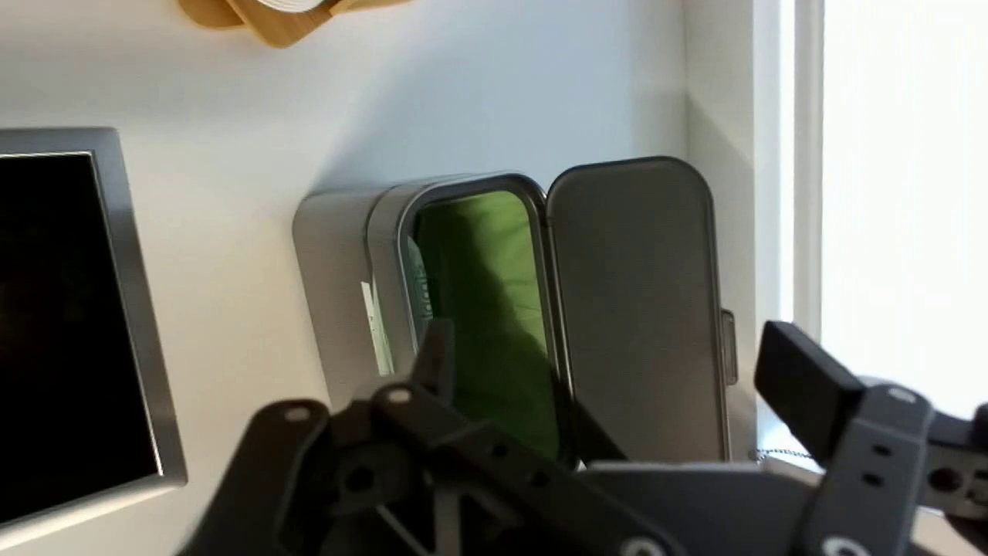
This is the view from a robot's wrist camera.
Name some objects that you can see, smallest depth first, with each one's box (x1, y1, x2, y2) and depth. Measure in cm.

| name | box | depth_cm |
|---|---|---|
| gray metal tin box | [294, 157, 736, 461] | 36.9 |
| black screen silver frame | [0, 127, 188, 537] | 41.9 |
| green cloth | [415, 192, 560, 458] | 45.9 |

